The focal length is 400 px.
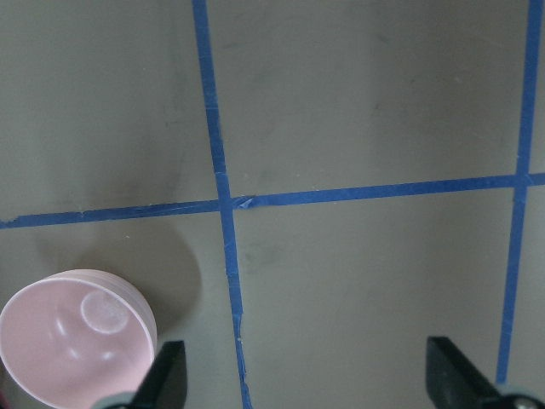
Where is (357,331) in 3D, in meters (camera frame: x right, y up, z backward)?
(0.073, -0.110, -0.345)

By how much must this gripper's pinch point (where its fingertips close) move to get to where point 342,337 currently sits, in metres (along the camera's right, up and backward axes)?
(0.048, -0.058, -0.186)

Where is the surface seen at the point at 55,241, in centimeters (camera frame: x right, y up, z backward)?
(-18.1, -3.0, -32.7)

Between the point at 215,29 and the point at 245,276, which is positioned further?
the point at 245,276

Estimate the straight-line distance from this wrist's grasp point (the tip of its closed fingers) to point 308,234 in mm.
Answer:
165

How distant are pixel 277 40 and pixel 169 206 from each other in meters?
0.150

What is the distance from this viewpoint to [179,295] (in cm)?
33.9

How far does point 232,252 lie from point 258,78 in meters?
0.139

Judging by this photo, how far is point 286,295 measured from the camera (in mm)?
336

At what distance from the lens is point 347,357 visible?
35.2 centimetres

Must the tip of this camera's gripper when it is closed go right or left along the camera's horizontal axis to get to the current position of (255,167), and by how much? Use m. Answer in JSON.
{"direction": "left", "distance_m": 0.026}

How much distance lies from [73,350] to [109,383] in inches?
1.87

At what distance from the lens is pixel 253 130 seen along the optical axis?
0.299 metres

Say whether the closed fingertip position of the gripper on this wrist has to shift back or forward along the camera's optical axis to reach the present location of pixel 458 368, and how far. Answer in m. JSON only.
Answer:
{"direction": "back", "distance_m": 0.039}

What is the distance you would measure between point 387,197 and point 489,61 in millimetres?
120

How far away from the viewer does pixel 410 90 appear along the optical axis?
29.0cm

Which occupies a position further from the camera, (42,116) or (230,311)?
(230,311)

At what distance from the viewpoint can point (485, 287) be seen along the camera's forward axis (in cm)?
33.2

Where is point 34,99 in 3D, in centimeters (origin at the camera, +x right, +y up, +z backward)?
(-18.0, 8.0, -29.6)

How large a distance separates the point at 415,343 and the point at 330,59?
0.250 meters

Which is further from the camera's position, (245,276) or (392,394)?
(392,394)

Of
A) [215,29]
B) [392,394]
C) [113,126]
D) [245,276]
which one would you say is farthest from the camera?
[392,394]

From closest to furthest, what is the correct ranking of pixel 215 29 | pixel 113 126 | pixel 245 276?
pixel 215 29
pixel 113 126
pixel 245 276

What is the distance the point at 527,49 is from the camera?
280 mm

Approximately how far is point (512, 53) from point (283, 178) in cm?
18.7

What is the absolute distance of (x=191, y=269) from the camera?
1.089ft

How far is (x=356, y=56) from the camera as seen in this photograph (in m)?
0.284
